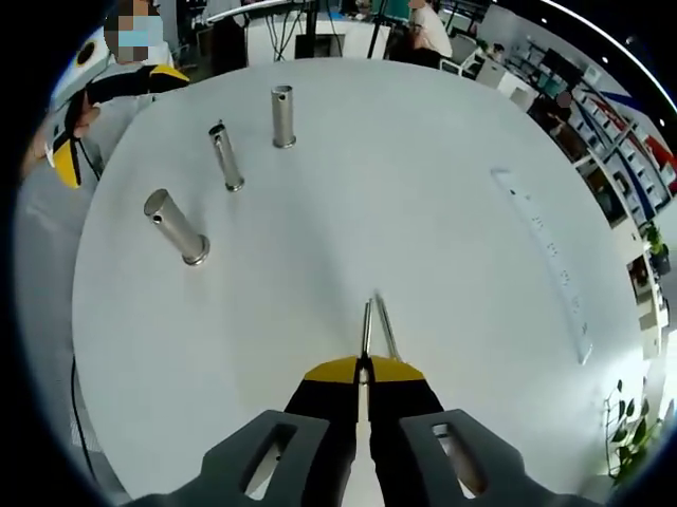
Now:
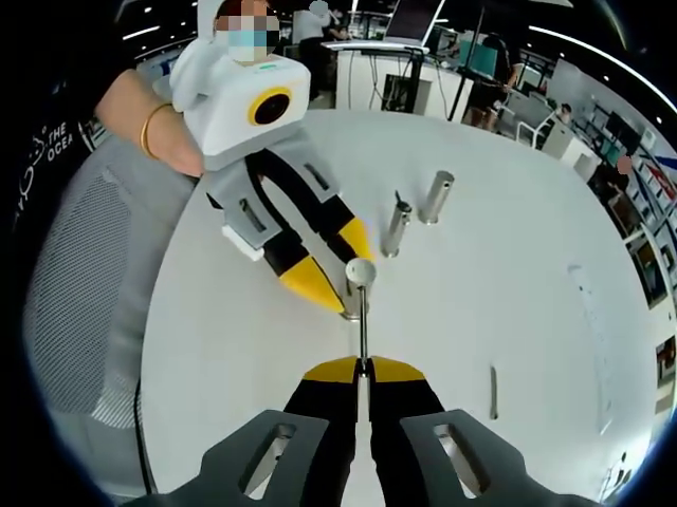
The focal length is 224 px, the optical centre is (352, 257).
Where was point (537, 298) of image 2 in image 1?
[444, 202]
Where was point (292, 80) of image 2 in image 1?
moved
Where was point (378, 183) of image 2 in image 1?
[236, 125]
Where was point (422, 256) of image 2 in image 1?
[270, 178]
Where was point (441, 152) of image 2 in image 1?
[319, 82]
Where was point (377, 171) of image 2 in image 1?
[238, 115]
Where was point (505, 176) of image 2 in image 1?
[399, 91]
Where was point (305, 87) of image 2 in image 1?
moved
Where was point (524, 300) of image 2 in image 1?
[421, 205]
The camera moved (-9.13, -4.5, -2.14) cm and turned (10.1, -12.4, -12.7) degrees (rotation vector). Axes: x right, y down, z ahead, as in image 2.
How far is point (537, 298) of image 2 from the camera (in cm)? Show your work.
In image 1: (444, 202)
Lens distortion: too large to triangulate
Depth: about 20.3 cm
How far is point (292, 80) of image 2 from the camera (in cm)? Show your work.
In image 1: it moved, so can't triangulate
Depth: about 8.6 cm
